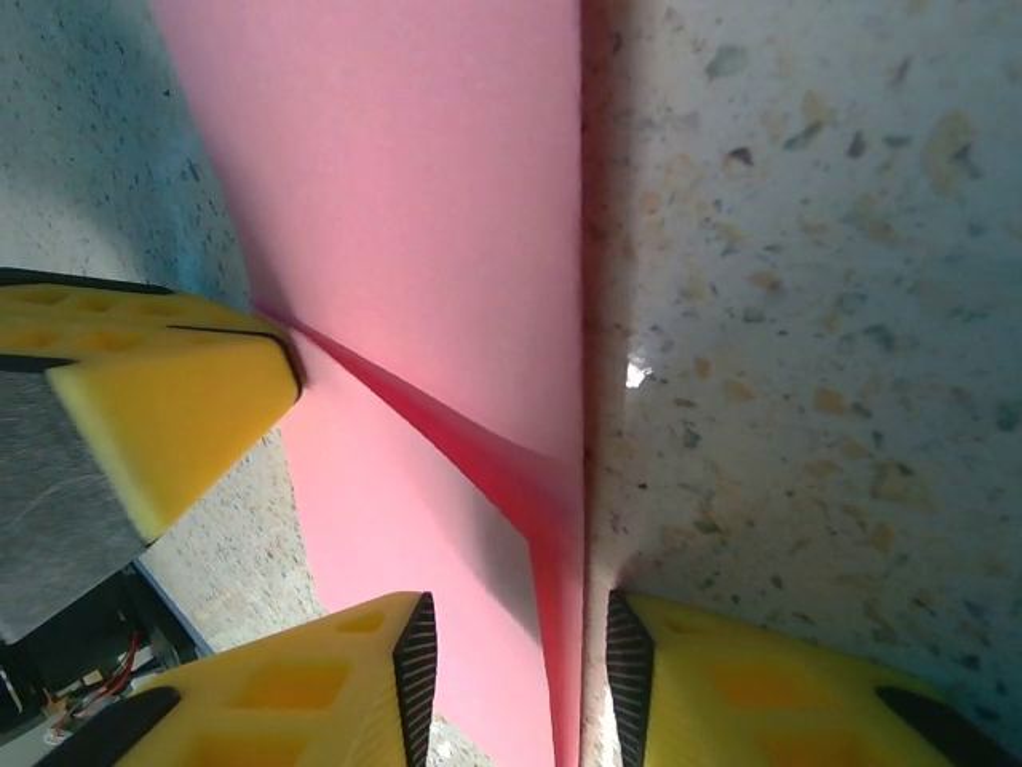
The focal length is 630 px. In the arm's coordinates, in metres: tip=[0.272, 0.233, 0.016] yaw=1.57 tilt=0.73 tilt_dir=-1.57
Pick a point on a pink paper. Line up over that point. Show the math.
Pink paper: pixel (392, 143)
Where the gripper would land: (557, 591)
Gap right in the image ≈ -0.029 m
Gap up in the image ≈ 0.065 m
Image right, in the arm's axes = (cos(yaw), sin(yaw)) = (cos(1.57), sin(1.57)) = (0.001, 1.000)
Image up, in the arm's axes = (-sin(yaw), cos(yaw)) = (-1.000, 0.001)
Move = gap right × image right + gap up × image up = -0.029 × (0.001, 1.000) + 0.065 × (-1.000, 0.001) = (-0.065, -0.029) m
New position = tip + move = (0.272, 0.233) + (-0.065, -0.029) = (0.207, 0.204) m
Length of the move = √((-0.065)² + (-0.029)²) = 0.071 m
Lined up to begin with (within 0.02 m)? 0.071 ≥ 0.02, so no
